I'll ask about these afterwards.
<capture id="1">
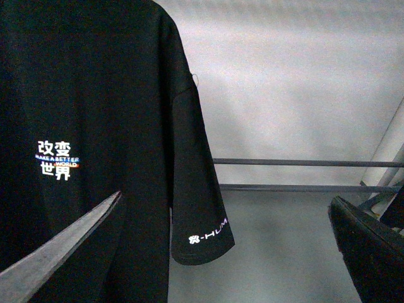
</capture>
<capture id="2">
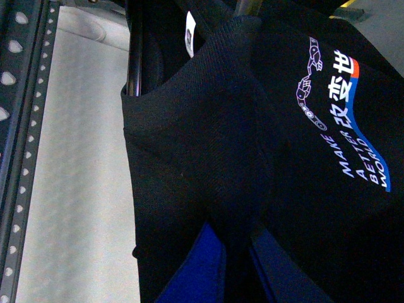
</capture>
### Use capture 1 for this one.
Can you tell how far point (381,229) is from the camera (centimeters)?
approximately 7.8 cm

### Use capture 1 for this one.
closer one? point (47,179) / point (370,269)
point (370,269)

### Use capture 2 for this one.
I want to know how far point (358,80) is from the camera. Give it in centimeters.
approximately 34.2 cm

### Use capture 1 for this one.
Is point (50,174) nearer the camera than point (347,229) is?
no

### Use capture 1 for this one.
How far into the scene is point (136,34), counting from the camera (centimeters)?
approximately 26.0 cm

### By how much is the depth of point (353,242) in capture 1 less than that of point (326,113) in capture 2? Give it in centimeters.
21.8 cm

